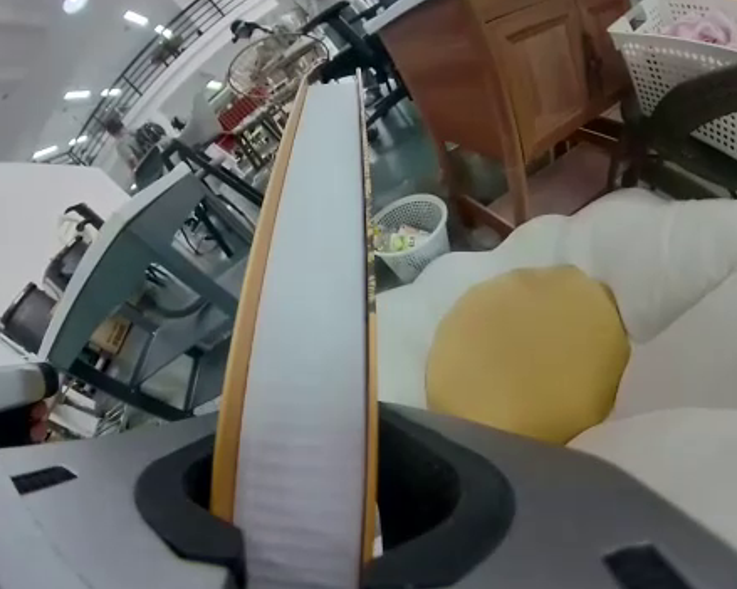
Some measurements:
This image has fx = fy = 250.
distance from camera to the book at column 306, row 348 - 0.067 m
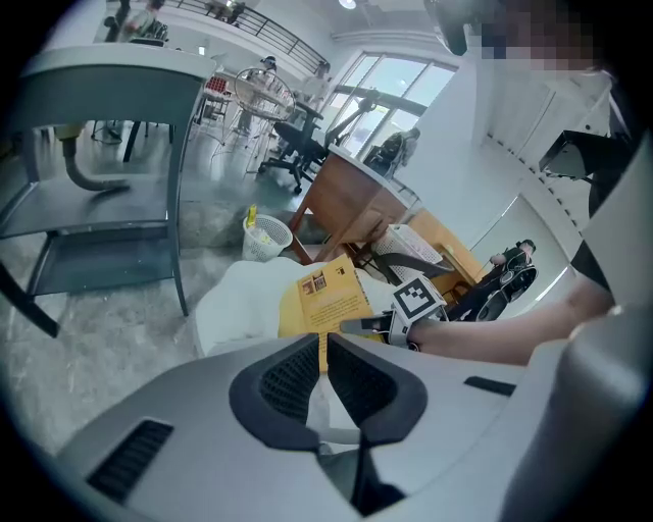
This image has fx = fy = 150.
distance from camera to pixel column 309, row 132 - 1.073 m
